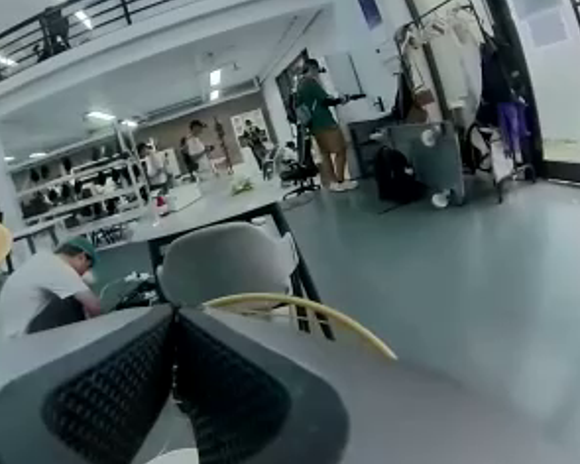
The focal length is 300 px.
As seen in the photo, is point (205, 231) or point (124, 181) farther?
point (124, 181)

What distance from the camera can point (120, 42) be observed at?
103.56 inches

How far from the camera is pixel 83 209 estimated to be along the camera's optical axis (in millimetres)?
3770

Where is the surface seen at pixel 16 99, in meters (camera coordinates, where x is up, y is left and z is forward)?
(1.610, 3.466, 2.460)

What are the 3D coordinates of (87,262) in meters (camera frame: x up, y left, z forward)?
(-0.218, 1.058, 1.374)

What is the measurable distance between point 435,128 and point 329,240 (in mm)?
1229

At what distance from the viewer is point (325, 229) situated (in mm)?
2875

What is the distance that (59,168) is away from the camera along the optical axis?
10.987 ft

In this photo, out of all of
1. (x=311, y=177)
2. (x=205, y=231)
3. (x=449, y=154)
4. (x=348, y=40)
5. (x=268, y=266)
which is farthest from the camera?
(x=311, y=177)

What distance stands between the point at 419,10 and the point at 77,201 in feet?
16.071

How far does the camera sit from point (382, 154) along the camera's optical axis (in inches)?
111.84

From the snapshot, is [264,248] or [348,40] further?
[348,40]

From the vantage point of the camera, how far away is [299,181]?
497.9cm

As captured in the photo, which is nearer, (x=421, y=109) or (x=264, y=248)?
(x=264, y=248)

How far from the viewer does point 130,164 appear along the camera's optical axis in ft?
10.896

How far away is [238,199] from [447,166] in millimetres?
1887

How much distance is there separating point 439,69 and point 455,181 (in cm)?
133.1

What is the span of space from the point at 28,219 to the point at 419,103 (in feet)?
16.984

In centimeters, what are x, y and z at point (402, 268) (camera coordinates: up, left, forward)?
(-23.2, -68.9, 194.7)

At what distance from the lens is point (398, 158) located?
2.774 m

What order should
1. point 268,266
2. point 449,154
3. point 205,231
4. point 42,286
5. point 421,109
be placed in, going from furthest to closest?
point 421,109
point 449,154
point 42,286
point 268,266
point 205,231

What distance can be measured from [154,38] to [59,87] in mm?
1425

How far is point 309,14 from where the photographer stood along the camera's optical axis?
374.9 cm
